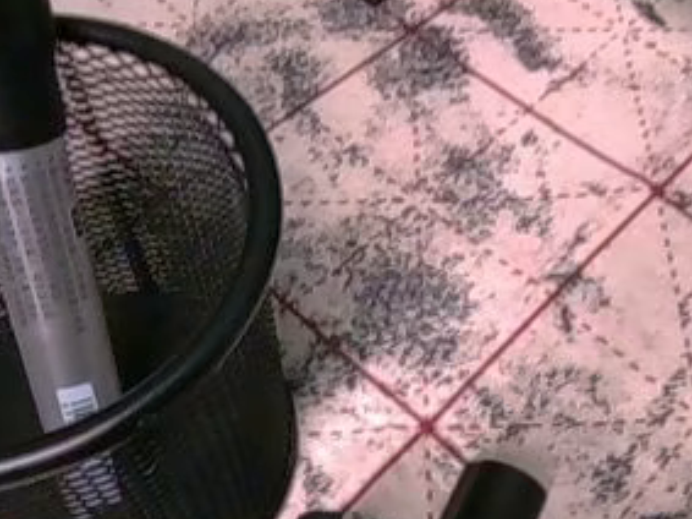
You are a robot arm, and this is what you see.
How far is point 583,62 to point 390,388? Use centimetres. Reply in plain English.
Answer: roughly 13.0 cm
am i right that point 451,111 is further from camera than the pen holder at pixel 245,324
Reply YES or NO.
Answer: YES
Work out how far point 583,62 is from the camera's viewpoint. Use centimetres. Reply in plain English.
Answer: It's about 30.3 cm away.
What depth would a depth sensor at the camera report for point 390,388? Use centimetres. Reply in plain English.
Answer: I'd say 24.4 cm.
